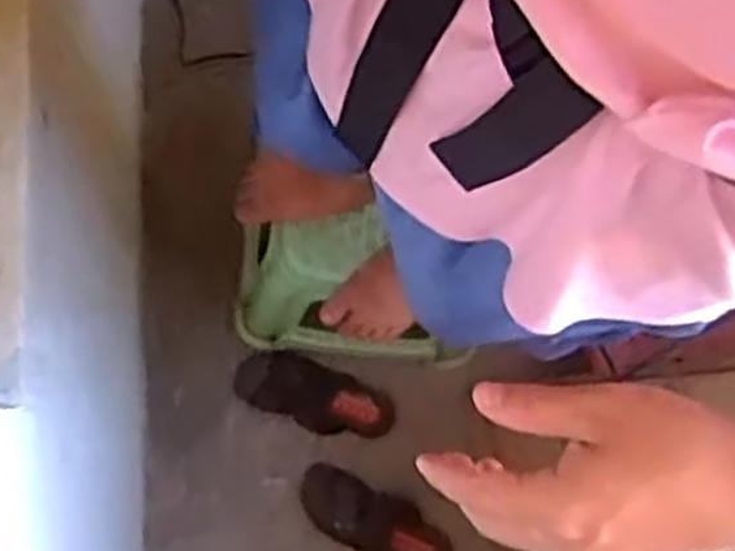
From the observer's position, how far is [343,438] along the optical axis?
1.806m

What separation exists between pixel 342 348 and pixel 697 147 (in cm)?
134.6

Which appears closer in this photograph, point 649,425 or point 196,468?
point 649,425

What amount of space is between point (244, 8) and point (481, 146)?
1245 millimetres

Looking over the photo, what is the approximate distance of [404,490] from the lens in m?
1.824

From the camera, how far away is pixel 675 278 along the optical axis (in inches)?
21.53

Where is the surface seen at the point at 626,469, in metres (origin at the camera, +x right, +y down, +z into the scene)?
(0.104, 0.078, 0.437)

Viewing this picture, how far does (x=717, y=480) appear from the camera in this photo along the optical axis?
0.429m

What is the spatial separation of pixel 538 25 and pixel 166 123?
54.61 inches

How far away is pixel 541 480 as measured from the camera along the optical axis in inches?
17.98

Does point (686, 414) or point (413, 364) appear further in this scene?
point (413, 364)

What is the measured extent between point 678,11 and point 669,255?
0.607 feet

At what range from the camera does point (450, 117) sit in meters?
0.508

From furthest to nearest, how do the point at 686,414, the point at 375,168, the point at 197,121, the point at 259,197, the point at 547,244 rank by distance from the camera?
the point at 197,121 > the point at 259,197 > the point at 375,168 > the point at 547,244 > the point at 686,414

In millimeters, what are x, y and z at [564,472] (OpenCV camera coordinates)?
(82, 82, 451)

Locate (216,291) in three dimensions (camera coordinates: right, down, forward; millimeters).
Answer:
(-271, 29, 1841)

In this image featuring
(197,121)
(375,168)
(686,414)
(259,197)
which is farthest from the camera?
(197,121)

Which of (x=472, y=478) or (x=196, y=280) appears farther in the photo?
(x=196, y=280)

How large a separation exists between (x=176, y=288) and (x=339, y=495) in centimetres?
46.1

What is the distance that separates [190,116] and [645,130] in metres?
1.383

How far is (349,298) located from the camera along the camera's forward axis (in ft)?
4.490

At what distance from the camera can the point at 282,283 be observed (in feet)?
4.758

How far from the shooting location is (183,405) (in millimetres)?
1802
